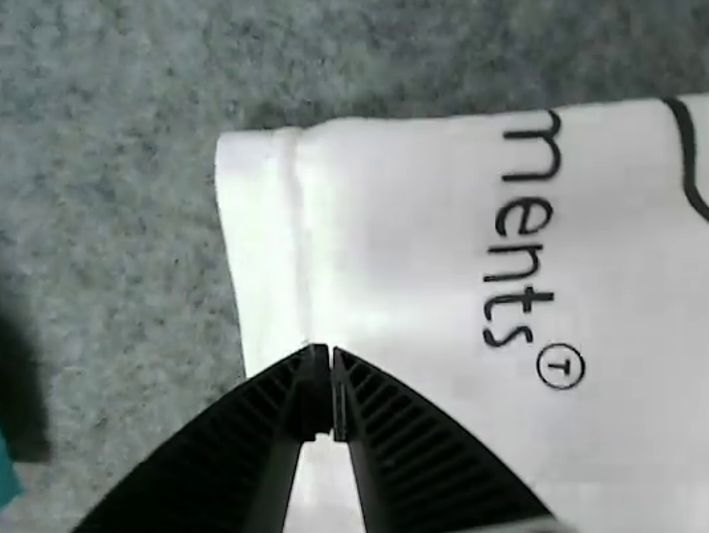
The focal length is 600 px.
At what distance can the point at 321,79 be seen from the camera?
136mm

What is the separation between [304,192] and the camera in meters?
0.14

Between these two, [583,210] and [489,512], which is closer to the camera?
[489,512]

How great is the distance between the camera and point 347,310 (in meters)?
0.15

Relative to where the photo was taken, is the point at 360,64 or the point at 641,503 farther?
the point at 641,503

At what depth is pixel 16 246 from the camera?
0.15m

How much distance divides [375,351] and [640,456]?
86mm

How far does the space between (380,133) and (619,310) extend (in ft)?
0.25

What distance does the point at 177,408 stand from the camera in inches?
6.79

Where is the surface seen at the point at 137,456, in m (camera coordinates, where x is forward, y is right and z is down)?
(0.180, -0.065, 0.056)

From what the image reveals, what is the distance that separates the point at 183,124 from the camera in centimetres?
13.9

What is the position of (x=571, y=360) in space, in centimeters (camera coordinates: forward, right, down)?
(15.8, 5.6, 2.5)

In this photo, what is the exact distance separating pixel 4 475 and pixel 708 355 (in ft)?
0.63

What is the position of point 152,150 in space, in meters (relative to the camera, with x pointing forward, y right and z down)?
(0.142, -0.048, -0.027)

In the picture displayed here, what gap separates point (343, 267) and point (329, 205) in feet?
0.06

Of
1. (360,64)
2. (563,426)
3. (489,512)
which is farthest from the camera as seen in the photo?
(563,426)

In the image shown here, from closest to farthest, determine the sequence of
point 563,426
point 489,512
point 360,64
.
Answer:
point 489,512 < point 360,64 < point 563,426

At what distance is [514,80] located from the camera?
0.446 feet

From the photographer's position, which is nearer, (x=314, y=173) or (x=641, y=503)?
(x=314, y=173)

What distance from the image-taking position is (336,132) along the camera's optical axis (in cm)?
13.8

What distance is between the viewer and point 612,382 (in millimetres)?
162

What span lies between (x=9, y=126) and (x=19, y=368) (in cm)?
6.8
